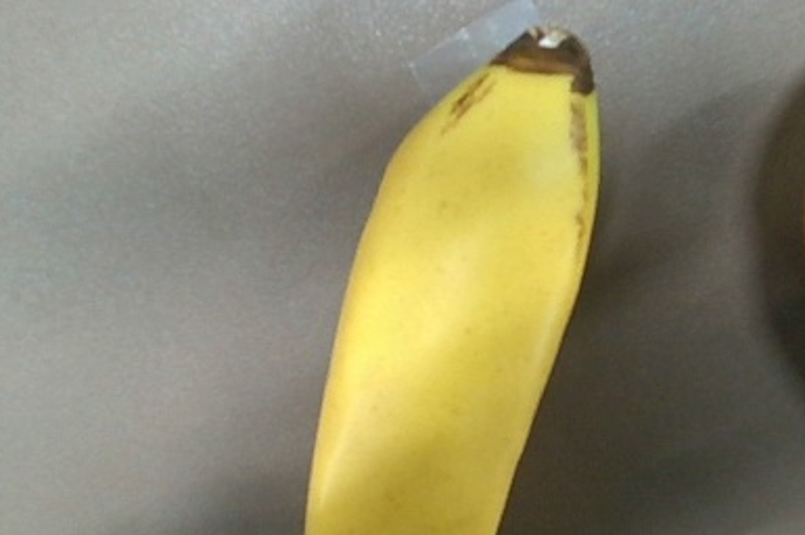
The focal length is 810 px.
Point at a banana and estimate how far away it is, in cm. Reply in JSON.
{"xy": [477, 228], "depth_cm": 11.4}
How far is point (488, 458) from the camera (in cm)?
12.3
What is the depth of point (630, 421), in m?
0.157
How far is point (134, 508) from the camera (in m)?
0.164
